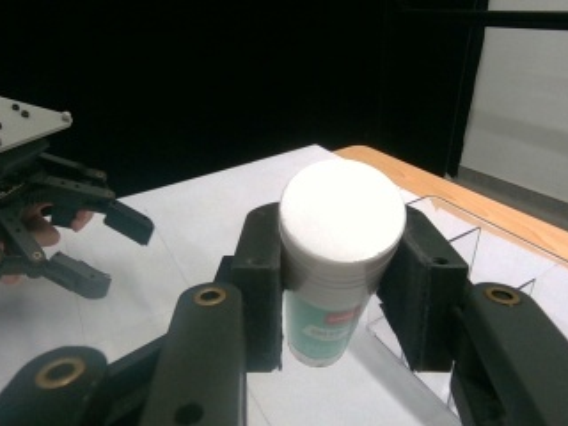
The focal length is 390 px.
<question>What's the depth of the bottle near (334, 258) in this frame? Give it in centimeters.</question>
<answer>7.8 centimeters</answer>
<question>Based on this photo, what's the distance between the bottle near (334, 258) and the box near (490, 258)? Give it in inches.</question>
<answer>8.4 inches</answer>
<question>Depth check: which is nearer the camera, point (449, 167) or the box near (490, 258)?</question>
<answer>the box near (490, 258)</answer>
